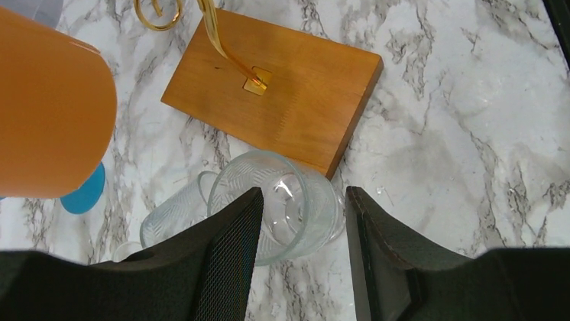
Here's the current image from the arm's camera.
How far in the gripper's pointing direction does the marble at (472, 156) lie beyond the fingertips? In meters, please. 0.088 meters
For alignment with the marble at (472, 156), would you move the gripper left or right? right
